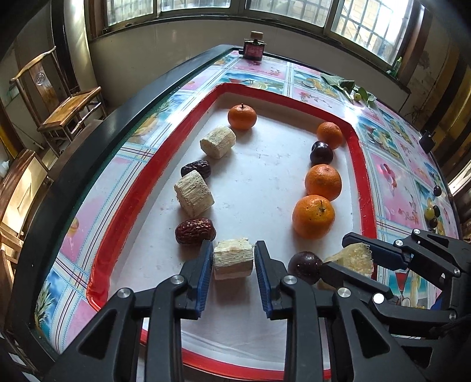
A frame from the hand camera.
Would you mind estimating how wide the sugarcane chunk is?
24 mm
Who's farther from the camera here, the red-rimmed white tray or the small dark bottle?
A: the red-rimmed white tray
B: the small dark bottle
B
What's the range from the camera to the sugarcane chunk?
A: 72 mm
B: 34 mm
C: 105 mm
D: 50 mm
C
